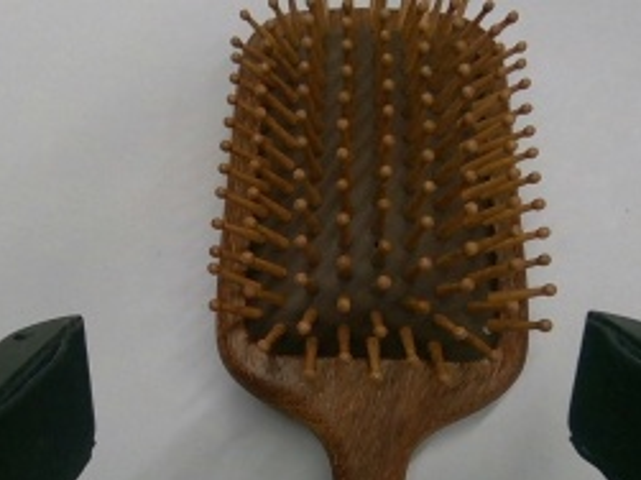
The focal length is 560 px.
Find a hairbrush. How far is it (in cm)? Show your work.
Pixel: (376, 294)
Edge pixels: (210, 306), (527, 306)
Span in the image = 527 − 210 = 317 px
Actual span ≈ 8.0 cm
Depth = focal length × actual span ÷ span in the image = 560 × 8.0 ÷ 317 = 14.1 cm
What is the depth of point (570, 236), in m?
0.165
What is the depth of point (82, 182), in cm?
18.1
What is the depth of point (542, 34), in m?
0.190
